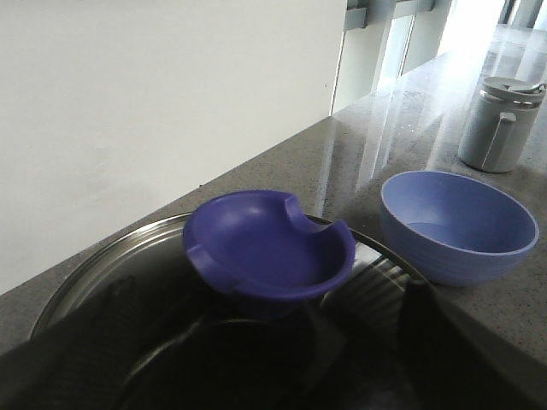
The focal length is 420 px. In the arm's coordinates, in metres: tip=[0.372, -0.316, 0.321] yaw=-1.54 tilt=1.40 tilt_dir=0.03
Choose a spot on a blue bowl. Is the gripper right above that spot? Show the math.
Blue bowl: pixel (458, 228)
Spot straight below the gripper: below the image
Offset right in the image ≈ 0.224 m
Offset up in the image ≈ 0.309 m
Image right, in the arm's axes = (cos(yaw), sin(yaw)) = (cos(-1.54), sin(-1.54)) = (0.031, -1.000)
Image up, in the arm's axes = (-sin(yaw), cos(yaw)) = (1.000, 0.031)
Move = offset right × image right + offset up × image up = 0.224 × (0.031, -1.000) + 0.309 × (1.000, 0.031) = (0.316, -0.214) m
Goal = tip + move = (0.372, -0.316) + (0.316, -0.214) = (0.688, -0.530) m
Distance to move = √(0.316² + (-0.214)²) = 0.382 m
Lined up (within 0.02 m)? 0.382 ≥ 0.02, so no
